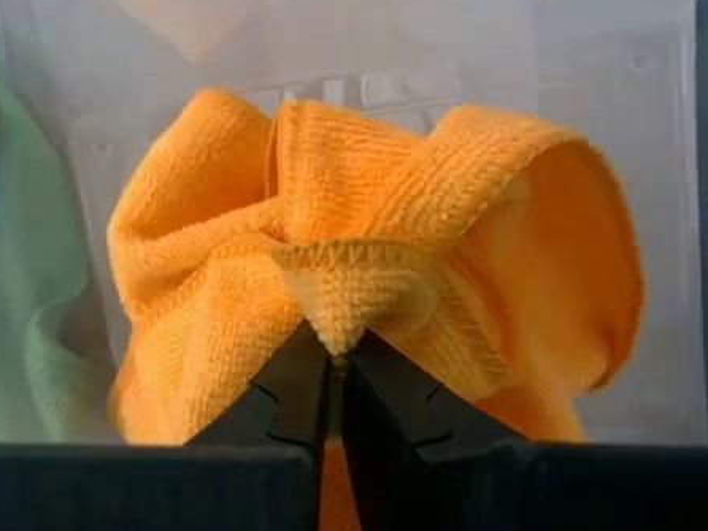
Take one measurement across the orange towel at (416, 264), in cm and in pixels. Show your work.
Real size ≈ 13.5 cm
Edges: (113, 267), (639, 263)
Apparent size = √((639 - 113)² + (267 - 263)²) = 526 px
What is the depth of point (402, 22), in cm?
17.3
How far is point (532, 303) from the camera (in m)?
0.123
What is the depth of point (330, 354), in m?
0.089
